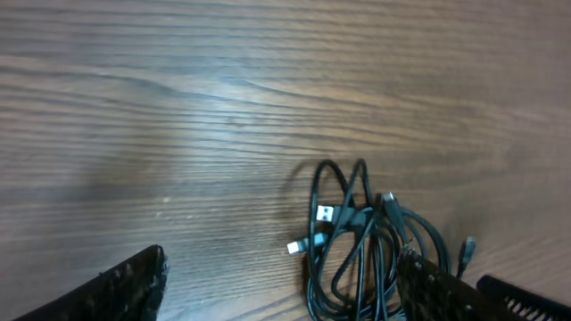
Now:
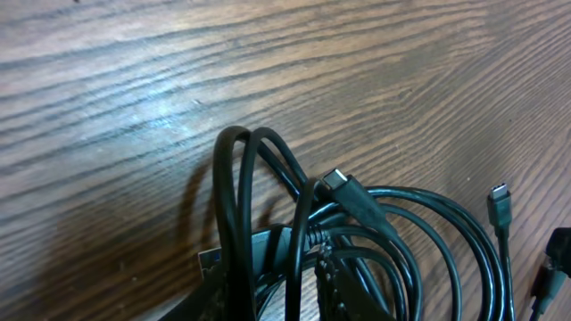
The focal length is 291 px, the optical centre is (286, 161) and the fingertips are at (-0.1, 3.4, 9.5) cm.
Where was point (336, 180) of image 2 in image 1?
[388, 197]
